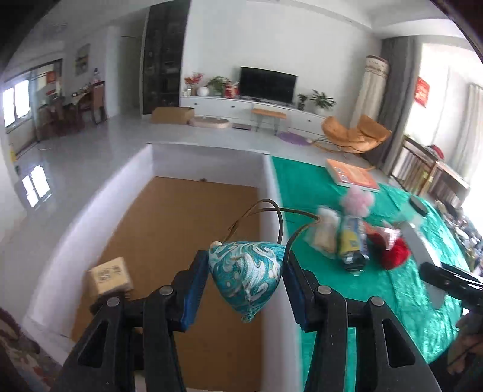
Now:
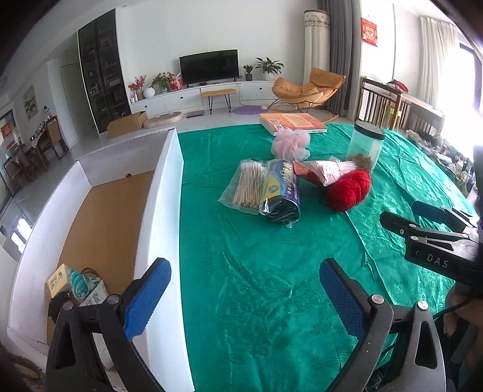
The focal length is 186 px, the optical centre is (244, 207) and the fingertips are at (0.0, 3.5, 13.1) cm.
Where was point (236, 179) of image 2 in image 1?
[316, 223]
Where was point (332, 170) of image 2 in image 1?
[392, 237]
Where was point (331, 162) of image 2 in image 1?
[390, 229]
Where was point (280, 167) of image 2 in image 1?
[356, 224]
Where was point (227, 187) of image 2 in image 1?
[308, 227]
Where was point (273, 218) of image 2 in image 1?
[348, 266]
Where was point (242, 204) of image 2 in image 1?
[322, 247]
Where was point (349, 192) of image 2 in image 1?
[398, 256]
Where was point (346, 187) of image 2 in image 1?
[397, 252]
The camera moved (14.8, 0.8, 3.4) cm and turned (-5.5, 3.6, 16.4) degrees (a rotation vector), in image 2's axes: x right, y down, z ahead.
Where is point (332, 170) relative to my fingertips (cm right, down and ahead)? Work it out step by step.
Same point in image 1: (392, 237)
Lens distortion: too large to triangulate
Estimated depth ≈ 29.3 cm
Right of the camera ≈ 15.4 cm
Down from the camera ≈ -6.4 cm
Offset = (right, down, depth) − fingertips = (15.4, -6.4, 29.3) − (0.0, 3.5, 13.1) = (15.4, -9.9, 16.2) cm
Is that point where the fingertips would close? no
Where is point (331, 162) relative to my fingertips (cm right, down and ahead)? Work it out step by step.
Same point in image 1: (390, 229)
Lens distortion: too large to triangulate
Estimated depth ≈ 30.3 cm
Right of the camera ≈ 15.8 cm
Down from the camera ≈ -8.2 cm
Offset = (right, down, depth) − fingertips = (15.8, -8.2, 30.3) − (0.0, 3.5, 13.1) = (15.8, -11.7, 17.2) cm
Is that point where the fingertips would close? no
